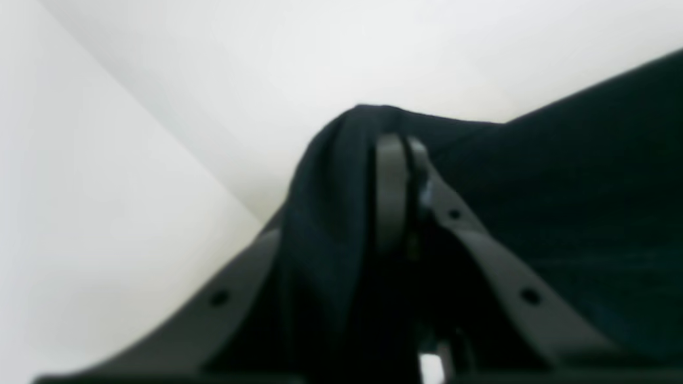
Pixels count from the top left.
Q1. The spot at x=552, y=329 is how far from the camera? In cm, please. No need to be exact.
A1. 6 centimetres

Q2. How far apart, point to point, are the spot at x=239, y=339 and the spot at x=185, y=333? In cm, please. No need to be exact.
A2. 1 centimetre

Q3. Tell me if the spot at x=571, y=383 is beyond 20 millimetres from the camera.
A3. yes

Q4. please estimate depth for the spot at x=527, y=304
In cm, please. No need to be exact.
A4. 6 centimetres

